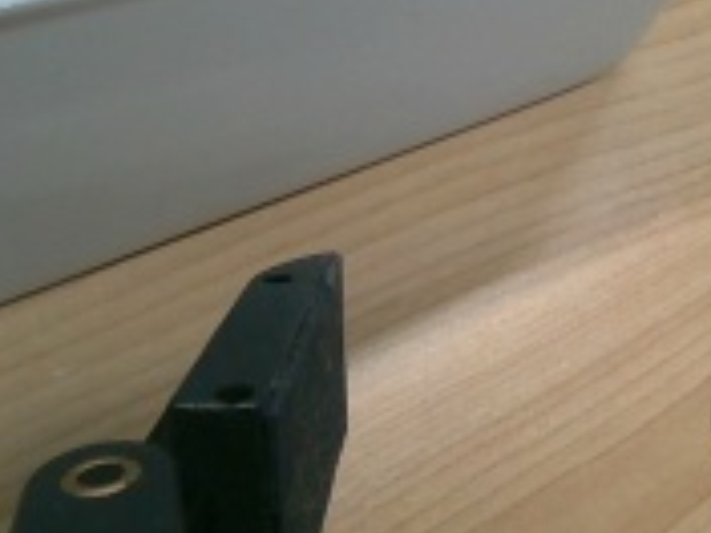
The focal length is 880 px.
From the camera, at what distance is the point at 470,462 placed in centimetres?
17.3

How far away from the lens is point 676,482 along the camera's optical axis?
0.177m

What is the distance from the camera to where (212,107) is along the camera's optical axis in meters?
0.151

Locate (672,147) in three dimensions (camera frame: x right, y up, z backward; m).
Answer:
(0.086, 0.032, -0.229)

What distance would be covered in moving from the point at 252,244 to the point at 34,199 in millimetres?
53

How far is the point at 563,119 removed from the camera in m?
0.228

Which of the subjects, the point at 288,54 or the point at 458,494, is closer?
the point at 288,54

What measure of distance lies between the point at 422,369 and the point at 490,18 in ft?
0.240

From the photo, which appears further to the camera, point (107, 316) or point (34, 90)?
point (107, 316)

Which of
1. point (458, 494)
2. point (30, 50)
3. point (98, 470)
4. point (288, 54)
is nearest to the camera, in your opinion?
point (98, 470)

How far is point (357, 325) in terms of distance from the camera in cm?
18.6

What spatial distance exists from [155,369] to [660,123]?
0.148 meters

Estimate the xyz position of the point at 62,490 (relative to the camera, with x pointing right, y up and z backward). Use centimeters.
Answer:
(-2.2, -1.7, -6.8)

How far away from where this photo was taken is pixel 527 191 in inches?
8.37

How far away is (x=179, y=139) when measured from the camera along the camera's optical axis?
0.508 ft

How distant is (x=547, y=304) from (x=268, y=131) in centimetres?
7.4

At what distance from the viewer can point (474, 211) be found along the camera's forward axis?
0.206 metres

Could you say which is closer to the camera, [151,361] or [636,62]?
[151,361]

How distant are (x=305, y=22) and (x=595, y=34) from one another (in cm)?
9.4

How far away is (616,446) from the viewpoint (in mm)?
180

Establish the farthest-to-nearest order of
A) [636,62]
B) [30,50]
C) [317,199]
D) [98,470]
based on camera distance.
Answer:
[636,62], [317,199], [30,50], [98,470]

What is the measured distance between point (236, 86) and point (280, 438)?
3.49 inches

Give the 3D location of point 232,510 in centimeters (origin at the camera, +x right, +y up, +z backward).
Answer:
(-1.0, -2.1, -7.5)
